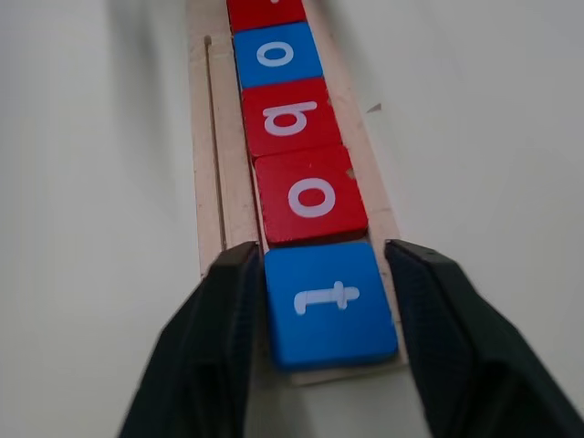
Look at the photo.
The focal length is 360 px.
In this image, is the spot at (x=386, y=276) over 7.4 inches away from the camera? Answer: no
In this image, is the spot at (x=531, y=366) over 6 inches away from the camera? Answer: no
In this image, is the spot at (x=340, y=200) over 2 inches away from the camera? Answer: yes
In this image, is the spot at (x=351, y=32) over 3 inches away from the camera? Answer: yes
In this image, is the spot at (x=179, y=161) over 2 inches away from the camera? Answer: yes
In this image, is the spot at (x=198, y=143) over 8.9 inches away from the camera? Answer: no
